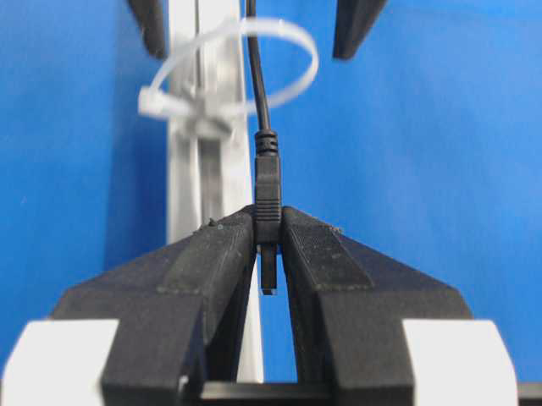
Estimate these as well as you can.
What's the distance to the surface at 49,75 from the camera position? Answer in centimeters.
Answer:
I'd estimate 22.7 centimeters.
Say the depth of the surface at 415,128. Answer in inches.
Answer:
Its depth is about 9.9 inches.
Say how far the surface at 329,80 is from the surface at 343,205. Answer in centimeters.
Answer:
I'd say 6.4 centimeters.
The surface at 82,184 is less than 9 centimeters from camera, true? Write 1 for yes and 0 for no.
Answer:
0
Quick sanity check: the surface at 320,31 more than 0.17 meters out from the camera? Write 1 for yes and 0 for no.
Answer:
1
